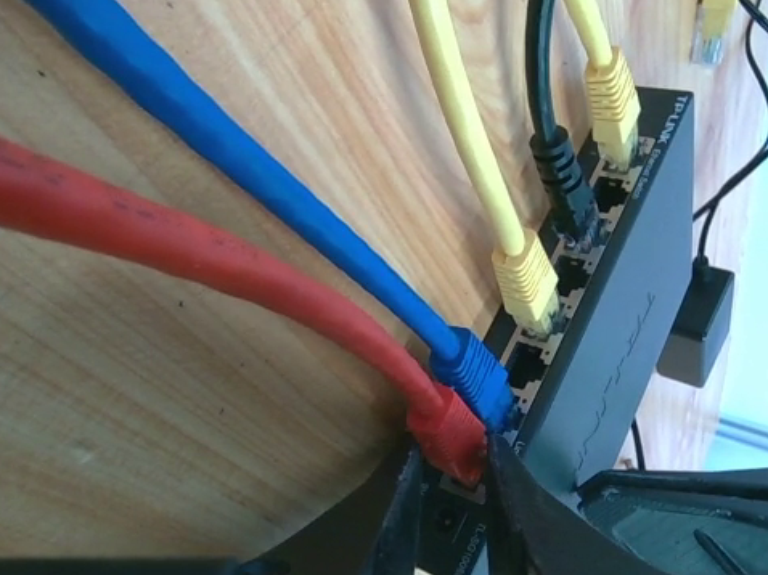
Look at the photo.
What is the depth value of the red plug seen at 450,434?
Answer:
About 13.4 cm
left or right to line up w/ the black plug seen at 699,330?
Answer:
Right
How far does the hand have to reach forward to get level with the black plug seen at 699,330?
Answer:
About 15.2 cm
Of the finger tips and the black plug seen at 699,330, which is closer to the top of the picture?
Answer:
The black plug seen at 699,330
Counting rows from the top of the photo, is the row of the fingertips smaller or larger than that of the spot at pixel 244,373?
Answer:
Larger
